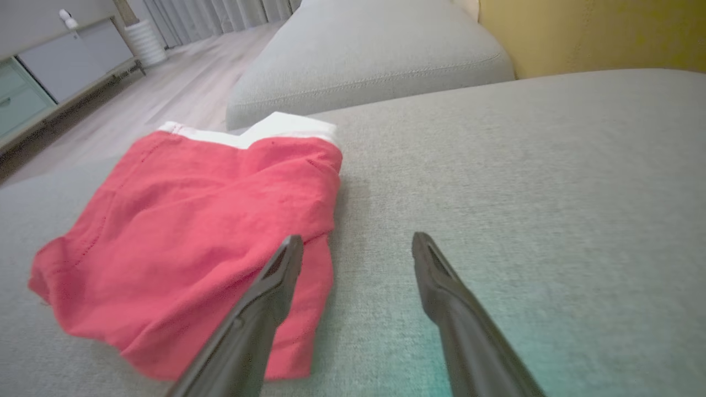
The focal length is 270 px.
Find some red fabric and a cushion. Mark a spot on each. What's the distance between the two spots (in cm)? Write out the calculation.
Red fabric: at (194, 210), depth ≈ 14.4 cm
Cushion: at (361, 51), depth ≈ 49.8 cm
Gap in the image plane ≈ 32.4 cm
Depth gap = 49.8 − 14.4 = 35.4 cm
Distance = √(gap in the image plane² + depth gap²) = √(32.4² + 35.4²) = 48.0 cm
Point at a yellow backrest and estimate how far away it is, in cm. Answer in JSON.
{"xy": [562, 36], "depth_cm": 38.1}
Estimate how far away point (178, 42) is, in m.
3.159
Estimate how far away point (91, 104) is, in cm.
210.6
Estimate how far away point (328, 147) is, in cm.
16.6
